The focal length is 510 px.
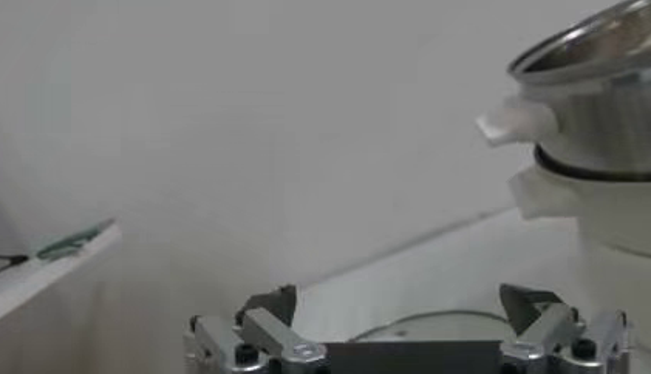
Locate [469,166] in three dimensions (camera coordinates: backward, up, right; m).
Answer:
(-0.703, 0.029, 0.203)

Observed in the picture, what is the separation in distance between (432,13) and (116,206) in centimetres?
54.0

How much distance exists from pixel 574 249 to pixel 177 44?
1.873 ft

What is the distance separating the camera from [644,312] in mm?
320

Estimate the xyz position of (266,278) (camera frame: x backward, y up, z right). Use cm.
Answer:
(-79.7, -14.1, -8.8)

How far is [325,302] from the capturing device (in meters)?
0.697

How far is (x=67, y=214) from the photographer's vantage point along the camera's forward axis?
2.671 feet

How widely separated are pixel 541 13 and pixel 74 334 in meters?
0.863

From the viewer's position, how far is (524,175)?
15.31 inches

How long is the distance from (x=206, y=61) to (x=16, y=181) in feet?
1.177

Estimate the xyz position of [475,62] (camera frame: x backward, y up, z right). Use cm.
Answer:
(-66.2, 16.5, 20.0)

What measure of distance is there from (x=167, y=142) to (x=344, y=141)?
0.844ft

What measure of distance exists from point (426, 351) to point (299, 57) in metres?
0.580

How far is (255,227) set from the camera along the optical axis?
2.546 feet

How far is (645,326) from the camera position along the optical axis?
1.067 feet

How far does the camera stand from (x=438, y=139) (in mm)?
699

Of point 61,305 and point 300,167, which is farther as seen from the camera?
point 61,305

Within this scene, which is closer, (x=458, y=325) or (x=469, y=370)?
(x=469, y=370)

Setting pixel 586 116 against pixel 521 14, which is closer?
pixel 586 116

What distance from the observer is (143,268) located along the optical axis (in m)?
0.821

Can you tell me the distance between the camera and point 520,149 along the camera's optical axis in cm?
68.6

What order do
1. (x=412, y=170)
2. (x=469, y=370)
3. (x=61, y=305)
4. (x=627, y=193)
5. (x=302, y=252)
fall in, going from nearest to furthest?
(x=469, y=370) → (x=627, y=193) → (x=412, y=170) → (x=302, y=252) → (x=61, y=305)

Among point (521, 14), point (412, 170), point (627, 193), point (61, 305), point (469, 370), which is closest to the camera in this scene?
point (469, 370)
